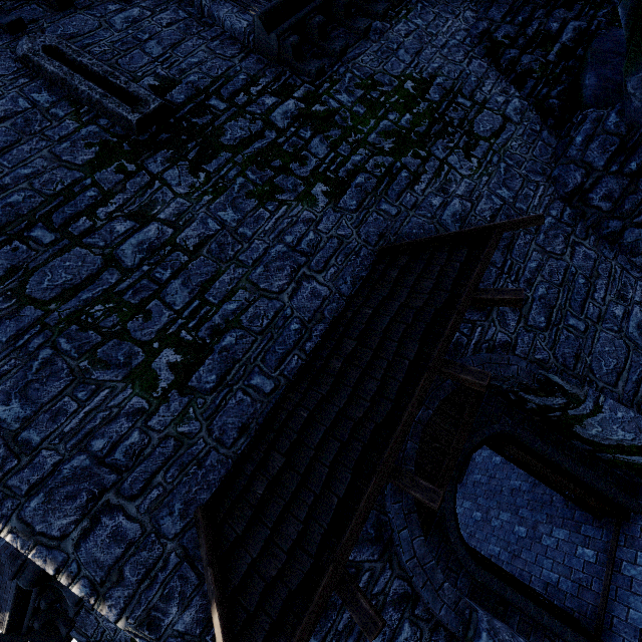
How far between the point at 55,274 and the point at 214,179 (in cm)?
256

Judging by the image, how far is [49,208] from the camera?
4.46 meters

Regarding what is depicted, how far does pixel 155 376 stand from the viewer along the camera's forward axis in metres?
3.91

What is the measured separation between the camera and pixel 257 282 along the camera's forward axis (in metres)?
4.55

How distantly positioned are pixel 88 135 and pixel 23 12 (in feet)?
10.4

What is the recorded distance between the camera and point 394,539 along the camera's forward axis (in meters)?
3.63

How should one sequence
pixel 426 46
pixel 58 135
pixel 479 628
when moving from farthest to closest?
pixel 426 46
pixel 58 135
pixel 479 628

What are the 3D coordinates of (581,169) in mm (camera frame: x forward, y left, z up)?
(6012, -4875, 2846)

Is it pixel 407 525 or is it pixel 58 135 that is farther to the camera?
pixel 58 135

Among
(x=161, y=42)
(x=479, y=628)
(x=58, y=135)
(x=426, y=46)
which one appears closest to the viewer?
(x=479, y=628)

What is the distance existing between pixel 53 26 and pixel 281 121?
4.36m

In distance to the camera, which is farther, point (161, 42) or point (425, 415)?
point (161, 42)

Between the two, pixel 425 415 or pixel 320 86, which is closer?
pixel 425 415

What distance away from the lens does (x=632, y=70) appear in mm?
5270

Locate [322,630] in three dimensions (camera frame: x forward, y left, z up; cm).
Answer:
(329, -2, -317)

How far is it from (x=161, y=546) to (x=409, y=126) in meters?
7.49

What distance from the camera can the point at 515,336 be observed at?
16.0ft

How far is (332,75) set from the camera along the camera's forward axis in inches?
250

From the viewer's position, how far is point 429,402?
4.18 m

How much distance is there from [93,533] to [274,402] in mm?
2212

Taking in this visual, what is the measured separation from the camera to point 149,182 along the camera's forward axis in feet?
15.9

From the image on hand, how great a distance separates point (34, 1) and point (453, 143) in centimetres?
813

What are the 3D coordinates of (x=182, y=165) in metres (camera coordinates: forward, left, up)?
(5.06, 2.19, 2.46)
